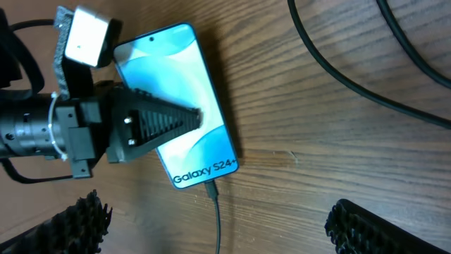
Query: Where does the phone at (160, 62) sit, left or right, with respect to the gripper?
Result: Left.
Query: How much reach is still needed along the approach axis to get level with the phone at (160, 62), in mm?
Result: 137 millimeters.
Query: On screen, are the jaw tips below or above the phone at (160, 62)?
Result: Below.
